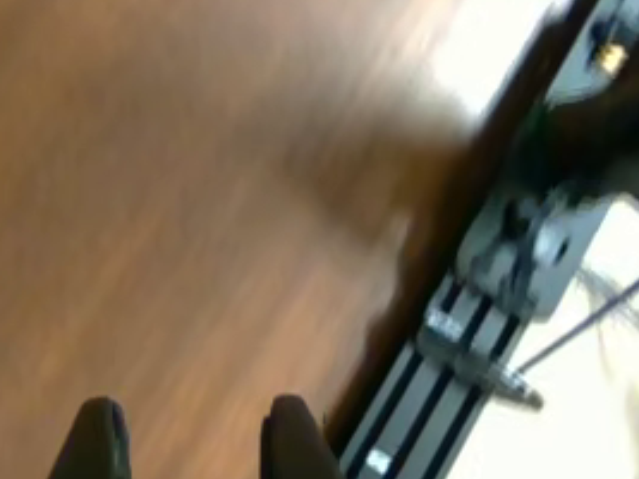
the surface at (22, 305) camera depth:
0.390 meters
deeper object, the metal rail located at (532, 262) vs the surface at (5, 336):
The metal rail located at (532, 262)
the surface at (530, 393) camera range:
0.454 meters
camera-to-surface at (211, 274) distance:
0.421 meters
